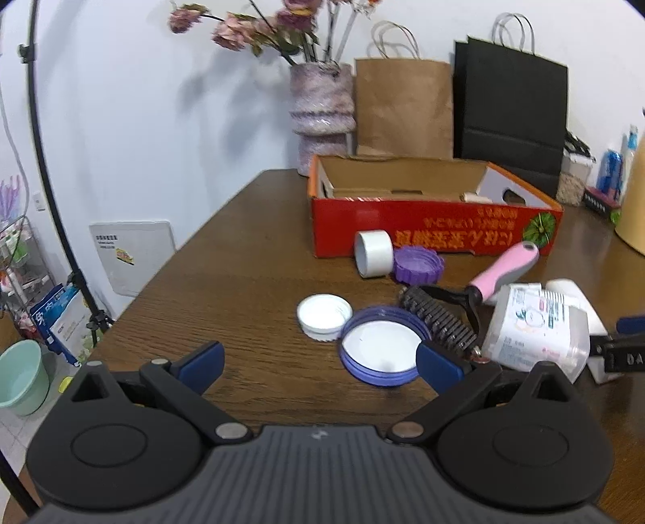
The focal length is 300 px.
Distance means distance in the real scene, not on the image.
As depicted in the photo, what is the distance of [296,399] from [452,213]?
24.1 cm

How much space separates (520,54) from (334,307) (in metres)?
0.618

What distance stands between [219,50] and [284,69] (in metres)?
0.182

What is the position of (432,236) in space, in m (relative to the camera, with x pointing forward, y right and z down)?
(0.313, 0.122, -0.036)

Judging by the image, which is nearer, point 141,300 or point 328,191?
point 141,300

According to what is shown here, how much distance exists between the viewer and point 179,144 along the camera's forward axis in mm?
708

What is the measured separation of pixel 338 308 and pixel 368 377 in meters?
0.065

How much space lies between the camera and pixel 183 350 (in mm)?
221

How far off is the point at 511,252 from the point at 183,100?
793 mm

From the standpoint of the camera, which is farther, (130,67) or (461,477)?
(130,67)

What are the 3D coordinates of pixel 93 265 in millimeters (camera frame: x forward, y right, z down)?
(1016, -968, -16)

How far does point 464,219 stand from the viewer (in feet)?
0.986

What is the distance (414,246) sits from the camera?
0.321 meters

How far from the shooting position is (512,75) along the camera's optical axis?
41.2cm

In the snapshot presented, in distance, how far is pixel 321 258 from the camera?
332mm

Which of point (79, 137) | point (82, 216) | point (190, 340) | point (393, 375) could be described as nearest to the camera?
point (393, 375)

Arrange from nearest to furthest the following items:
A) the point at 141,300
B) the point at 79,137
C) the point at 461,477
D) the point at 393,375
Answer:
the point at 461,477, the point at 393,375, the point at 141,300, the point at 79,137

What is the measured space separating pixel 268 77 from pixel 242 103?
3.67 inches

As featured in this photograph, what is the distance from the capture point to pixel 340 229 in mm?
310

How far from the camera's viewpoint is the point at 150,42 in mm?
543

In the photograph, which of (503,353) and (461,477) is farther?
(503,353)

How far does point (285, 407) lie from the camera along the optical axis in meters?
0.180

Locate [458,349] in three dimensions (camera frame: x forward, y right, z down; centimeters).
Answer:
(19.3, 9.8, 5.7)
